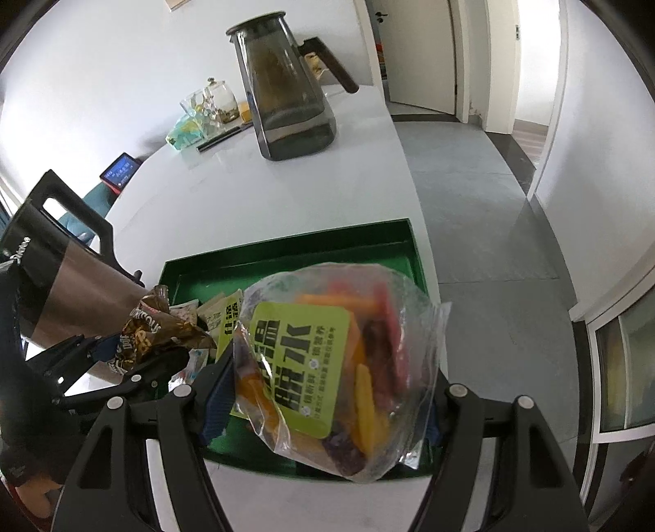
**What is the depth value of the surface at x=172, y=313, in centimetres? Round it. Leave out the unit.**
24

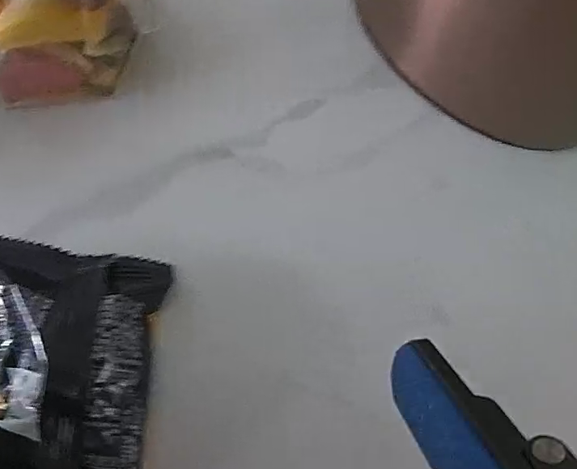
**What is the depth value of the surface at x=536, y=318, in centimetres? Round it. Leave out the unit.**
17

